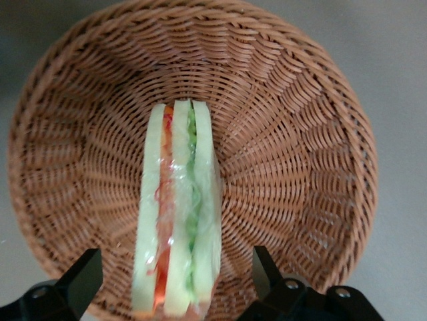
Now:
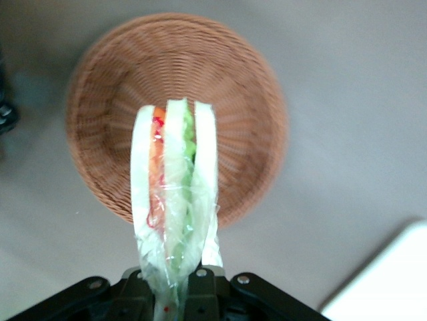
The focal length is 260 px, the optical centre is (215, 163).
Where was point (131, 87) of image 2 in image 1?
[138, 95]
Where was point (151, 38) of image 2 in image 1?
[194, 31]
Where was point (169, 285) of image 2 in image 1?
moved
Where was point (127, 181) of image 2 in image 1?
[88, 228]
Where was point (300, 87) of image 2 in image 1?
[387, 175]
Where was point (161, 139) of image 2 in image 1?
moved
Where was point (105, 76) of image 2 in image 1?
[102, 67]
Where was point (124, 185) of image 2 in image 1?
[82, 233]
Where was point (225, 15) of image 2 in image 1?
[318, 34]
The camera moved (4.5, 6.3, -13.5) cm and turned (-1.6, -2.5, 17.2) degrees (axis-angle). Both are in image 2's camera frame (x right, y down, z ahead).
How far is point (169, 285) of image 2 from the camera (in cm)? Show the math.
Same point in image 1: it moved, so can't triangulate
Estimated depth ≈ 11.2 cm
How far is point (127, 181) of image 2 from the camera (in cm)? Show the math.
Same point in image 1: (88, 228)
Lens distortion: small
Without the rotation = (88, 228) rotated by (1.6, 2.5, -17.2) degrees = (126, 251)
Parallax in y = 251 - 181 = 70 px
Pixels from centre = 251 - 163 = 88 px
Depth = (focal length × move down - pixels from centre × move ahead) / parallax = (260 × 6.3 - 88 × (-13.5)) / 70 = (1638 - (-1188)) / 70 = 2826 / 70 = 40.4 cm
